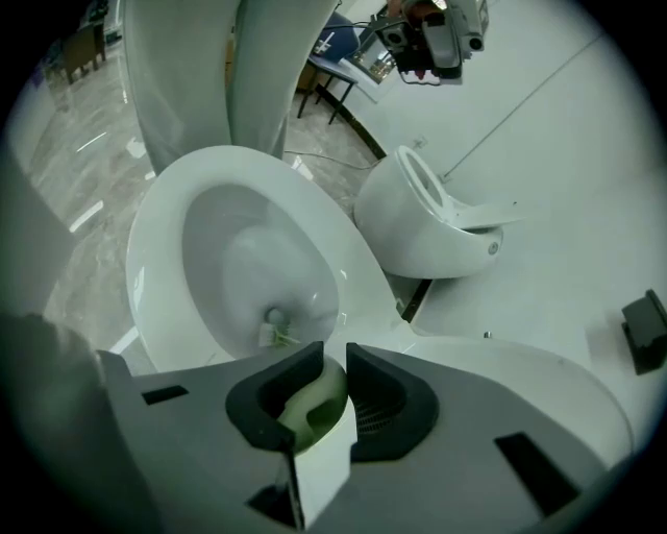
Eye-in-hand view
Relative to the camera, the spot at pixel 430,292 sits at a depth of 92.0 cm.
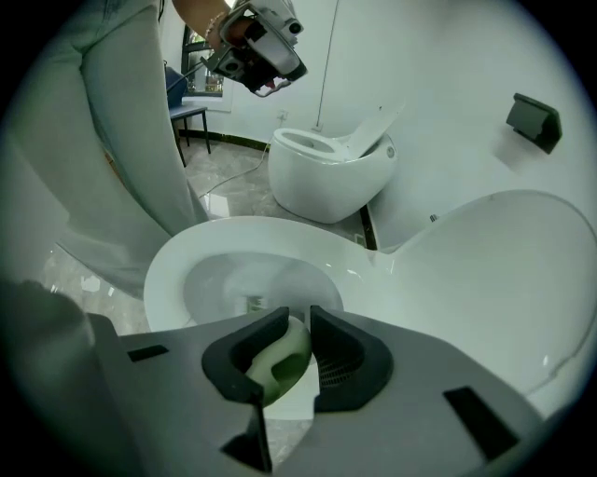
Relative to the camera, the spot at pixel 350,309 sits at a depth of 25.8 cm.
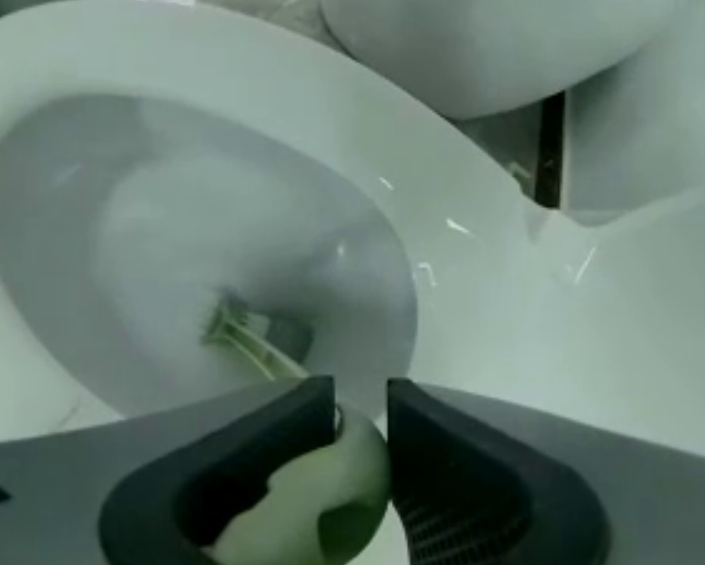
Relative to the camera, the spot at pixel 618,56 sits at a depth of 51.9 cm.
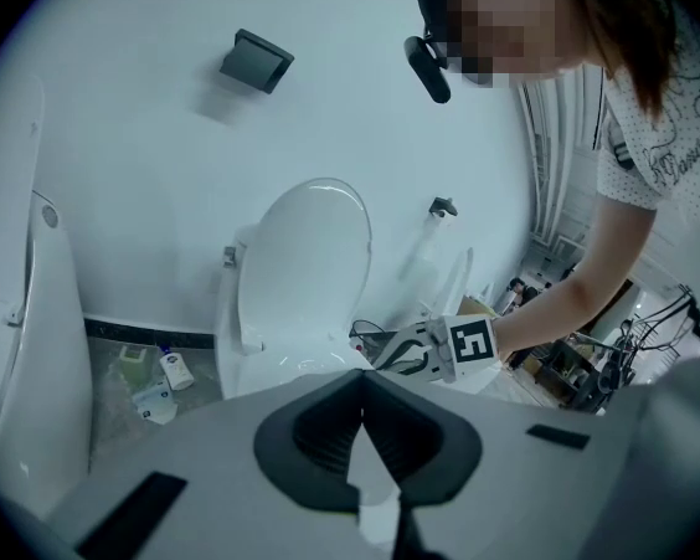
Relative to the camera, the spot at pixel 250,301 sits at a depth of 39.0 cm.
